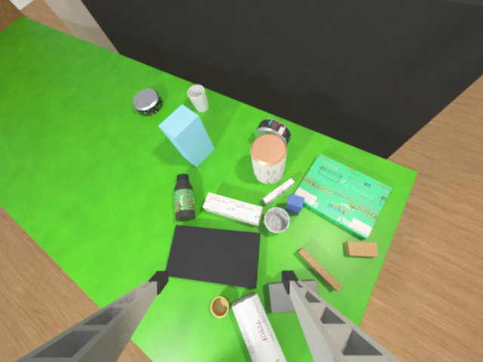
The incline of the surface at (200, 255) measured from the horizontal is 0 deg.
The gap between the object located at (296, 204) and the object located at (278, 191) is 0.022 m.
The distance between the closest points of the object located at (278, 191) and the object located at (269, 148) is 0.018 m.
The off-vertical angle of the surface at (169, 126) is 90 deg.
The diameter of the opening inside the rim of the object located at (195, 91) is 0.044 m.
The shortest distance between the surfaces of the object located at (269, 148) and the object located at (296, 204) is 0.055 m.
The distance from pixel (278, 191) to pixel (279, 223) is 0.071 m.
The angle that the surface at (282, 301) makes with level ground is 0 deg.
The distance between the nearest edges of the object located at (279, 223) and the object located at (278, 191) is 0.020 m.
